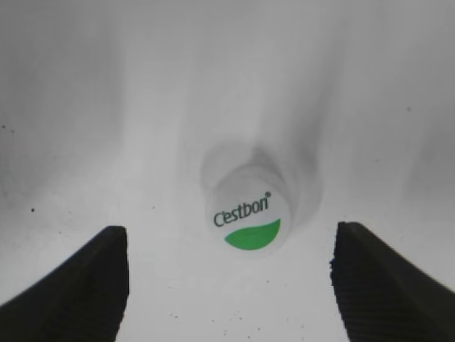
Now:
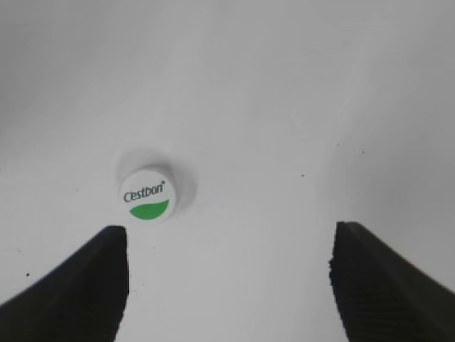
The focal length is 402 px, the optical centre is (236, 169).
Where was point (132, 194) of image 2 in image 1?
[225, 215]
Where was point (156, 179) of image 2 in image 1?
[257, 191]
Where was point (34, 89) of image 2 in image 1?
[72, 78]
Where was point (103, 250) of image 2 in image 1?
on the gripper
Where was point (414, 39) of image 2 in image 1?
out of view
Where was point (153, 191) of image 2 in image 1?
[254, 209]
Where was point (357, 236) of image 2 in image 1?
on the gripper
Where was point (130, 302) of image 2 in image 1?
out of view
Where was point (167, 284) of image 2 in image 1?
[291, 335]
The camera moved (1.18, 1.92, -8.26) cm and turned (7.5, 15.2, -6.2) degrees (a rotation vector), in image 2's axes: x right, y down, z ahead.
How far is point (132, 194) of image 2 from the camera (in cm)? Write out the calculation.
Same point in image 1: (225, 215)
Lens distortion: small
With the camera's turn undone = (225, 215) rotated by (-7.5, -15.2, 6.2) degrees = (105, 265)
Parallax in y = 265 − 194 = 71 px
Pixels from centre = 265 − 169 = 96 px
Depth = (focal length × move down − pixels from centre × move ahead) ÷ parallax = (402 × 1.92 − 96 × (-8.26)) ÷ 71 = (771.84 − (-792.96)) ÷ 71 = 1564.8 ÷ 71 = 22.0 cm
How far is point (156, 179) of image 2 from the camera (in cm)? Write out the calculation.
Same point in image 1: (257, 191)
Lens distortion: small
With the camera's turn undone = (257, 191) rotated by (-7.5, -15.2, 6.2) degrees = (143, 242)
Parallax in y = 242 − 179 = 63 px
Pixels from centre = 242 − 169 = 73 px
Depth = (focal length × move down − pixels from centre × move ahead) ÷ parallax = (402 × 1.92 − 73 × (-8.26)) ÷ 63 = (771.84 − (-602.98)) ÷ 63 = 1374.82 ÷ 63 = 21.8 cm
